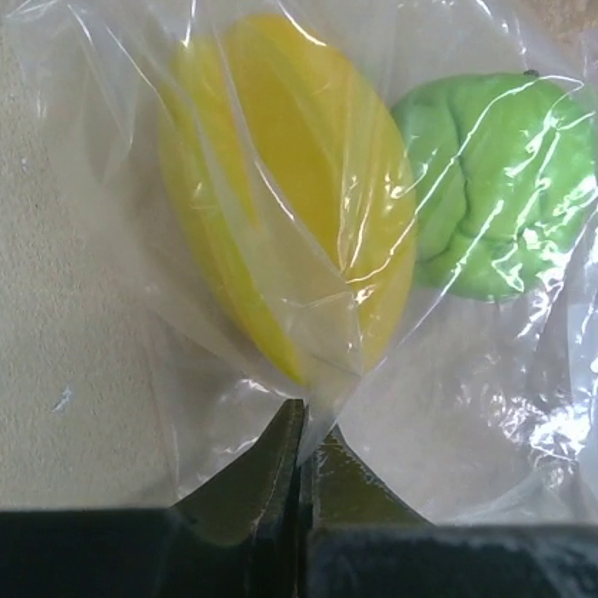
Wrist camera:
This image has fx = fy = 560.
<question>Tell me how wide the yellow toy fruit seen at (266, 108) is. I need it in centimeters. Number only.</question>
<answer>6.6</answer>
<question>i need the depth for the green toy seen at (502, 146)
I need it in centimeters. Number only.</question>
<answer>16.4</answer>
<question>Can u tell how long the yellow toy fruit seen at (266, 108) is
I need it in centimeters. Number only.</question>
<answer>9.6</answer>
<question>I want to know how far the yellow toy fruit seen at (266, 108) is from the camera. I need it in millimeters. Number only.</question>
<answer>140</answer>
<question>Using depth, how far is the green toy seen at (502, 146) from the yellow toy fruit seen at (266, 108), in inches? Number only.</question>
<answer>2.8</answer>
